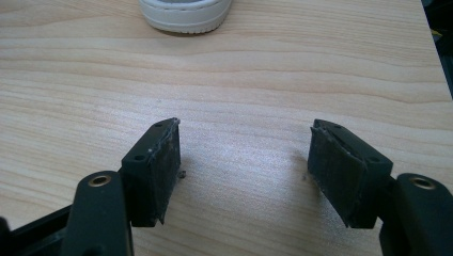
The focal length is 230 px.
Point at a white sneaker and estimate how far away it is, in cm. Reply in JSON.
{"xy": [182, 16], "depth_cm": 13.5}
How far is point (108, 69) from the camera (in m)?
0.135
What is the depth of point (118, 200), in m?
0.054
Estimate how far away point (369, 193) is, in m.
0.063
